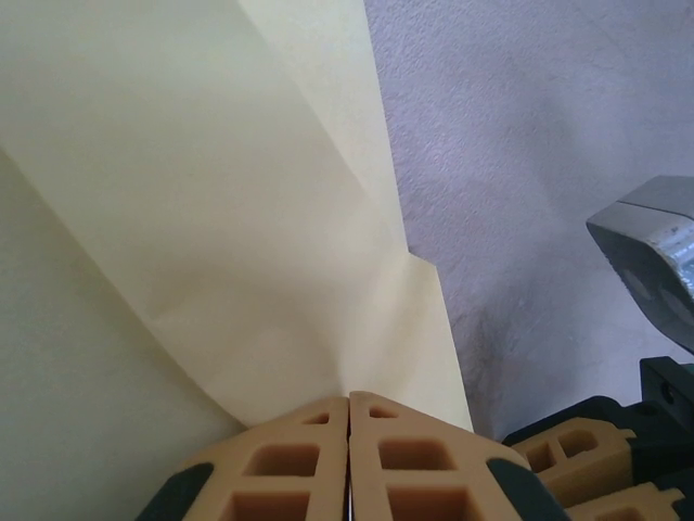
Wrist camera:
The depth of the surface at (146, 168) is 0.061 meters.
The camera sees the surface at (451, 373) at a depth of 0.121 meters.
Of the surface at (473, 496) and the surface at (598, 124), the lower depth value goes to the surface at (473, 496).
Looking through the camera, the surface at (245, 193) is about 0.071 meters away.
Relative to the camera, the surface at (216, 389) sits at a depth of 0.073 meters.
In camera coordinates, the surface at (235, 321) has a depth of 0.073 meters.
